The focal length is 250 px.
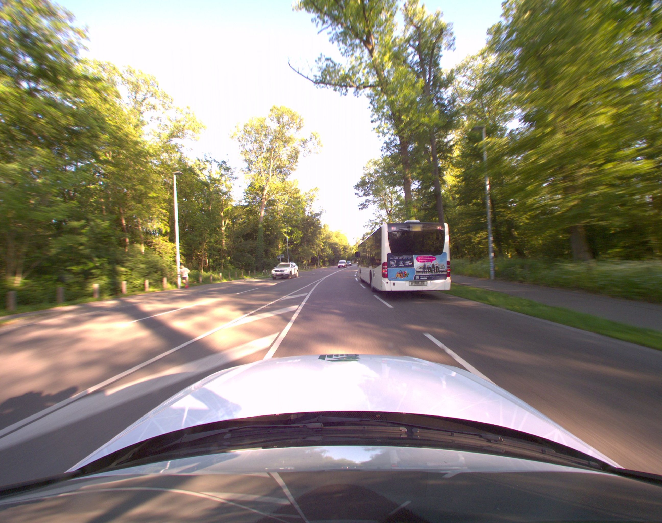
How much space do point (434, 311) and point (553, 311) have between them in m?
2.70

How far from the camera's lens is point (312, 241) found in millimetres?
66076

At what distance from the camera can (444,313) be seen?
277 inches

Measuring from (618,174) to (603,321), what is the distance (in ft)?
19.0

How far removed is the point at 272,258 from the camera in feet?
160

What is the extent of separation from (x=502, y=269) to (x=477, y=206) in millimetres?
13390

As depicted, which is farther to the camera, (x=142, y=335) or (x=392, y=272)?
(x=392, y=272)

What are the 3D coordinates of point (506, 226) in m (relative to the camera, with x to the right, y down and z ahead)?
(14.75, -2.90, 21.42)

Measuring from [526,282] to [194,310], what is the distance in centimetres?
1413

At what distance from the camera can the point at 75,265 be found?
13.1m

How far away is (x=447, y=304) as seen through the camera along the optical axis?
8.32m

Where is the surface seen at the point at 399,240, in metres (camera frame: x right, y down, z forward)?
(2.11, -0.63, 8.27)

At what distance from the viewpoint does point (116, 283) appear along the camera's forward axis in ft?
47.8

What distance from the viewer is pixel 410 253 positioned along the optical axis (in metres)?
8.35

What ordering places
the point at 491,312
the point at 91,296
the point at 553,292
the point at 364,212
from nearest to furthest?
the point at 491,312 < the point at 553,292 < the point at 91,296 < the point at 364,212

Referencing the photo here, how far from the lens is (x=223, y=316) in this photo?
754 centimetres

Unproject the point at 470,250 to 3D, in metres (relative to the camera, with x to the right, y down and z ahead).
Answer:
(21.14, -1.45, 38.82)

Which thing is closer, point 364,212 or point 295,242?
point 295,242

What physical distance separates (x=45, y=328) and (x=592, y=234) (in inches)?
1010

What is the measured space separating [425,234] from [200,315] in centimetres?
772

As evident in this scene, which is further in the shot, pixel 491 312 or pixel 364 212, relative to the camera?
pixel 364 212

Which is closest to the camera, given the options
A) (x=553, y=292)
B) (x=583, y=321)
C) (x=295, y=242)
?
(x=583, y=321)

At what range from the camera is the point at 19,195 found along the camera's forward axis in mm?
9836
